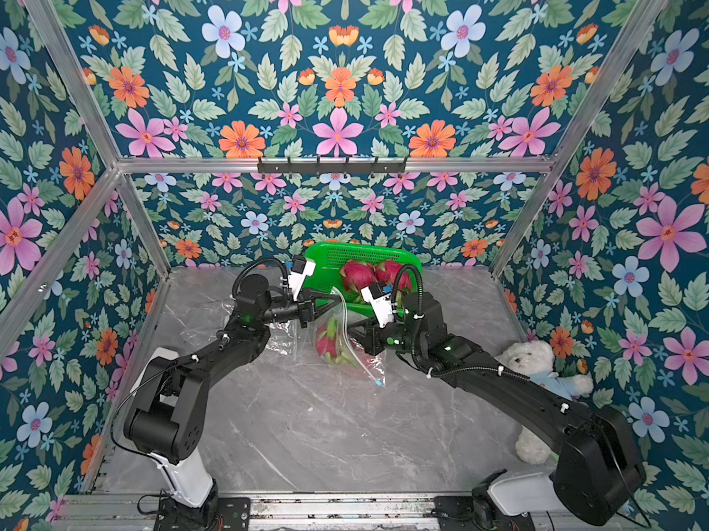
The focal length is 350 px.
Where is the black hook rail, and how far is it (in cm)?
(317, 168), 92.9 cm
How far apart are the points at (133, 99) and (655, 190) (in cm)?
114.5
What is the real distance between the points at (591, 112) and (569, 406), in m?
0.763
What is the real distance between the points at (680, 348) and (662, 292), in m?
0.111
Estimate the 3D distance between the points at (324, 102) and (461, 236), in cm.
62.8
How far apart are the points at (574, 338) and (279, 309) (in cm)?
78.4
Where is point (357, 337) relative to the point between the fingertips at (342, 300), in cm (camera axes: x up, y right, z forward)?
-8.3, 3.3, -1.1
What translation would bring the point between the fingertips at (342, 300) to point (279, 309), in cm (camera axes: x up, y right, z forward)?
-1.9, -13.6, -3.6
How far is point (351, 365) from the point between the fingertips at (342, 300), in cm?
14.7
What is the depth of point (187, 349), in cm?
101.4
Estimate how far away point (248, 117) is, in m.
0.855
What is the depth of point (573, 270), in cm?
91.2
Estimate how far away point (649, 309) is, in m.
0.712
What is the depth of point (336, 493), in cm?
79.4
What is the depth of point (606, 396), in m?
0.818
